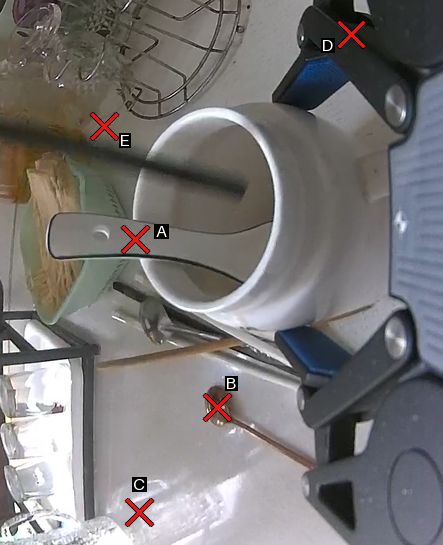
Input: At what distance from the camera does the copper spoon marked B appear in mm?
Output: 281
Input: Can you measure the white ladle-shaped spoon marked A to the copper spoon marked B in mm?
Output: 195
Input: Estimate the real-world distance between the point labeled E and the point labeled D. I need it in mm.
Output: 374
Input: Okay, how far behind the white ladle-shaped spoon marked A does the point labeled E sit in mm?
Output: 265
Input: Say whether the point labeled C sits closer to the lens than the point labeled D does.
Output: No
